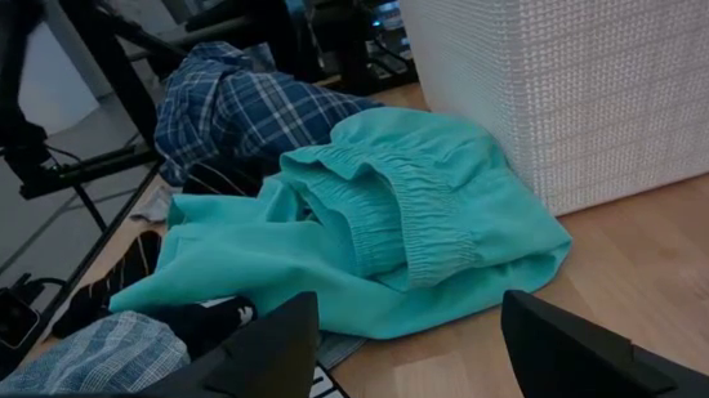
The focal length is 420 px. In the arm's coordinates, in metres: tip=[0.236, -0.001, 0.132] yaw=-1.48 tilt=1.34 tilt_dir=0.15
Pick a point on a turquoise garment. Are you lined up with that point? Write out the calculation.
Turquoise garment: pixel (395, 220)
Where the gripper would land if lowered vertically: below the picture
Error right in the picture ≈ -0.012 m
Error up in the picture ≈ 0.158 m
Picture right, in the arm's axes = (cos(yaw), sin(yaw)) = (cos(-1.48), sin(-1.48)) = (0.091, -0.996)
Picture up, in the arm's axes = (-sin(yaw), cos(yaw)) = (0.996, 0.091)
Move = error right × picture right + error up × picture up = -0.012 × (0.091, -0.996) + 0.158 × (0.996, 0.091) = (0.156, 0.026) m
Target = tip + move = (0.236, -0.001) + (0.156, 0.026) = (0.392, 0.025) m
Length of the move = √(0.156² + 0.026²) = 0.158 m
Lined up (within 0.02 m)? 0.158 ≥ 0.02, so no
